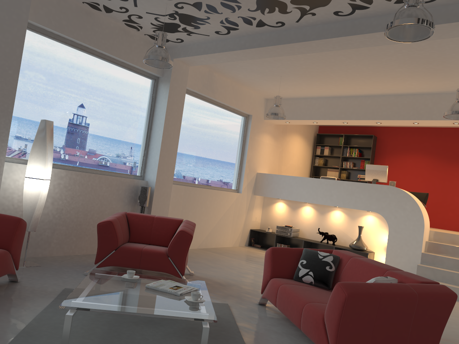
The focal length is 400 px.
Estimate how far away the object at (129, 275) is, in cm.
369.2
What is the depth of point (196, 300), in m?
3.22
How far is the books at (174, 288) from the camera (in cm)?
350.8
